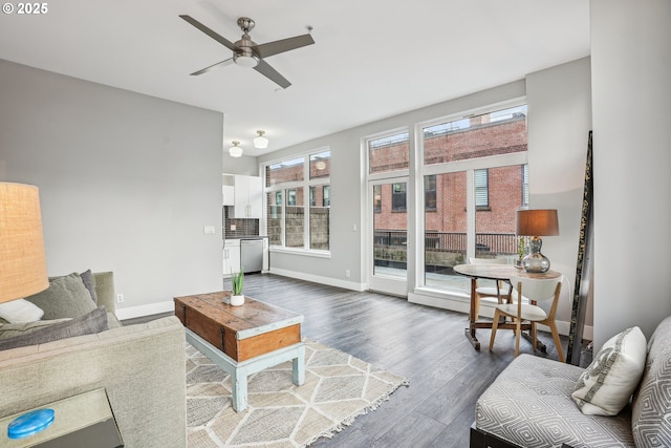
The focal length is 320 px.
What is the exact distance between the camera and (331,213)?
638 cm

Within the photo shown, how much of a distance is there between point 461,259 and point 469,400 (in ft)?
8.45

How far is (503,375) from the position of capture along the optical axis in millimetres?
1712

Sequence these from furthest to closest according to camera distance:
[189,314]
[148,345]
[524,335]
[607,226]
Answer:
1. [524,335]
2. [189,314]
3. [607,226]
4. [148,345]

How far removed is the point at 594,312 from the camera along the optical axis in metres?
1.96

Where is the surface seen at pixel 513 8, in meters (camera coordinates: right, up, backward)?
(1.45, 1.75, -2.63)

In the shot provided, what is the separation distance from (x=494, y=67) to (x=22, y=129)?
5.31m

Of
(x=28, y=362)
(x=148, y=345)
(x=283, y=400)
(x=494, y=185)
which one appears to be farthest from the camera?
(x=494, y=185)

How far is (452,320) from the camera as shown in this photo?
407cm

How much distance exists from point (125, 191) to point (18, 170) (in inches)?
40.2

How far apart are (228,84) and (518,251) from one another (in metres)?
4.06

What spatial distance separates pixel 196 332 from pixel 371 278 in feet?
11.8

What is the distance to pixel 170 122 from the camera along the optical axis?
463cm

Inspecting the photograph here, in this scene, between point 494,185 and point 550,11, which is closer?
point 550,11

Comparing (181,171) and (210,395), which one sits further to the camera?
(181,171)

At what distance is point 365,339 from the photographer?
348 centimetres

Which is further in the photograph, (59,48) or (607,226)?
(59,48)

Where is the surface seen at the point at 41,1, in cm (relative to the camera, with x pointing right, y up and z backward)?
(-230, 174, -252)

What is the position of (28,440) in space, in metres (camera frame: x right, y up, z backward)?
(-0.88, -0.62, -0.93)

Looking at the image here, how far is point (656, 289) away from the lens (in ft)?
5.79

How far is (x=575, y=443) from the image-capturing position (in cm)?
121

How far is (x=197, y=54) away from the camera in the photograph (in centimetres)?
331

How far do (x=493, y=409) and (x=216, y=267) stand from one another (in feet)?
14.7
